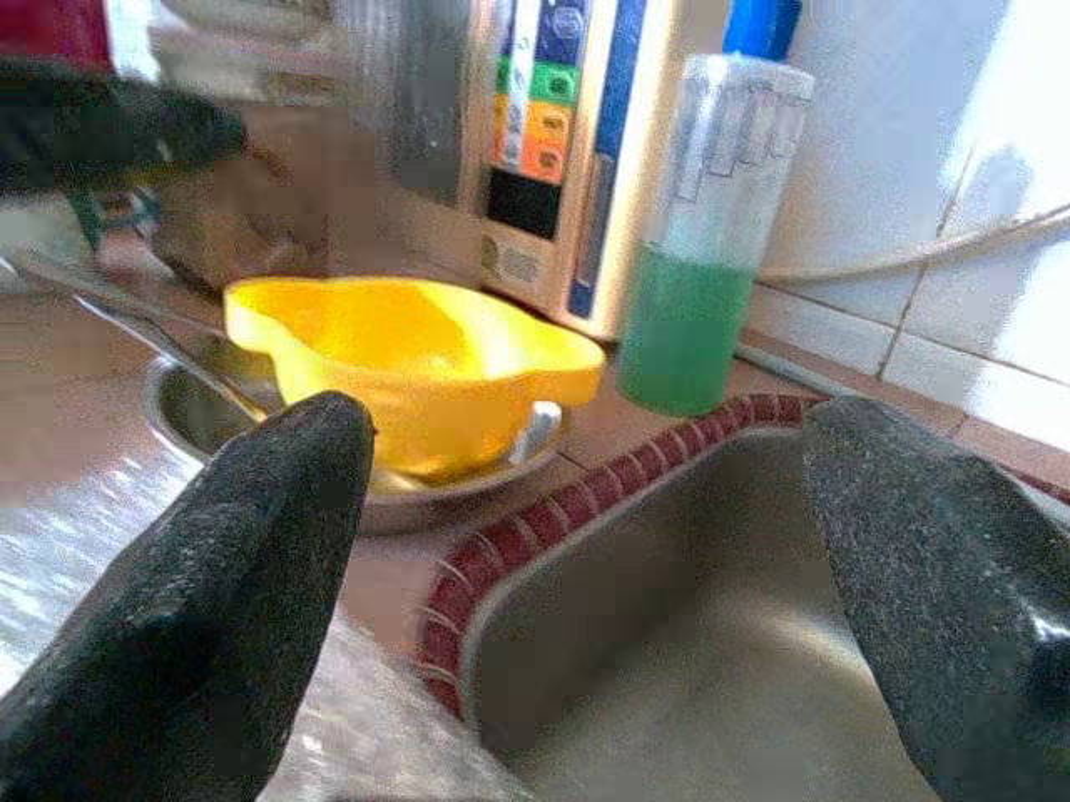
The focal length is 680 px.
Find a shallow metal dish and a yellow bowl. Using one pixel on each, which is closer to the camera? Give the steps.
Shallow metal dish: at (194, 421), depth ~ 24.9 cm
Yellow bowl: at (447, 363), depth ~ 31.4 cm
Compare the depths: 24.9 < 31.4
Closer: shallow metal dish
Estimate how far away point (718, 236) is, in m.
0.318
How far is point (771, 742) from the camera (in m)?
0.361
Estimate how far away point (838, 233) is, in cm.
45.2
